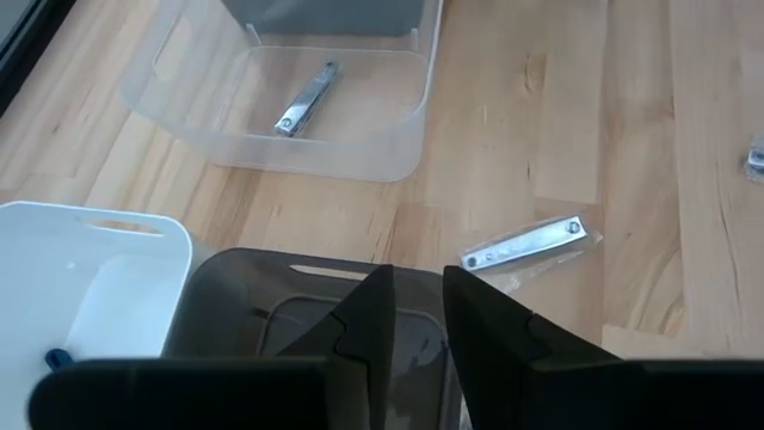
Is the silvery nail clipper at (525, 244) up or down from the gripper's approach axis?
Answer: down
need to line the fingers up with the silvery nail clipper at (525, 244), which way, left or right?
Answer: right
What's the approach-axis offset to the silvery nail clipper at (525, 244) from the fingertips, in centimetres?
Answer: about 13.2 centimetres
